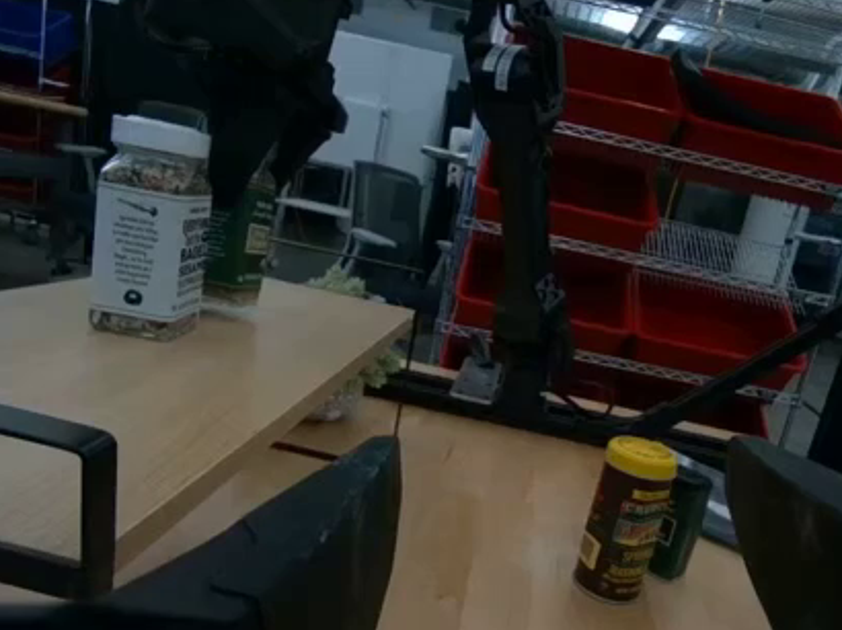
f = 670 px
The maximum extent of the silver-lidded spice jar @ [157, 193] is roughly 4.2 in.
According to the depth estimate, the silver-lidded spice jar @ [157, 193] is 12.5 in from the camera.
